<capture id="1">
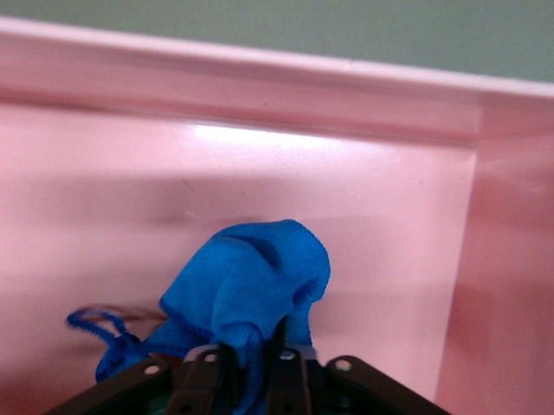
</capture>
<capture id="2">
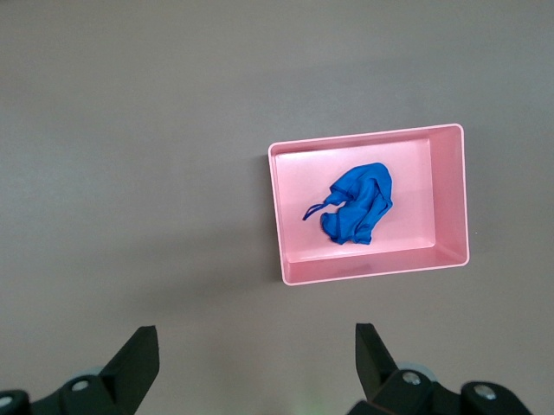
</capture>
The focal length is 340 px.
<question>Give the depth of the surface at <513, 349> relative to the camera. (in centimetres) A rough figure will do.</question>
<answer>71 centimeters</answer>
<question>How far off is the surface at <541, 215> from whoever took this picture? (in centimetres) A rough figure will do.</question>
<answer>67 centimeters</answer>
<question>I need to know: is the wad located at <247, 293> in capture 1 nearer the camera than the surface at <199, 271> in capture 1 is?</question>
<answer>Yes</answer>
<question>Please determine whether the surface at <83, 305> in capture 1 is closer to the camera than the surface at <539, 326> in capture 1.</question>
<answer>No</answer>
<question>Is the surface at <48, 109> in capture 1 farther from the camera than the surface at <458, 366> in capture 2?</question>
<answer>No</answer>
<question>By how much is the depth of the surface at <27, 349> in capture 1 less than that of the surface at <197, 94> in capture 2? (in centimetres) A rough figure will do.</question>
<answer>42 centimeters</answer>
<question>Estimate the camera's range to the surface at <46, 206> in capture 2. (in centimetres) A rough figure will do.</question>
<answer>66 centimeters</answer>
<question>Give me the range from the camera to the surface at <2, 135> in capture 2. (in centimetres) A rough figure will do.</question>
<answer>64 centimeters</answer>
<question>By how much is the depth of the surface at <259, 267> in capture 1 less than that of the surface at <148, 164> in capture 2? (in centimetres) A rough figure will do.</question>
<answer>50 centimeters</answer>
